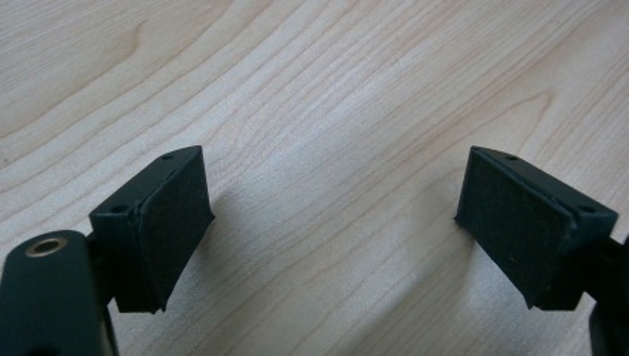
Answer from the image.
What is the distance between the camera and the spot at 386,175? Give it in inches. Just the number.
4.4
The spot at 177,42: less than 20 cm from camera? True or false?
true
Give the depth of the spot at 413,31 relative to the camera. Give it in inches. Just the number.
5.4
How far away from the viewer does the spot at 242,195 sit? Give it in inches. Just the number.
4.3
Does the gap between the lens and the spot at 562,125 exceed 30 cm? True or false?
false
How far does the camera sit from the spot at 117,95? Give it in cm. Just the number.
12.4
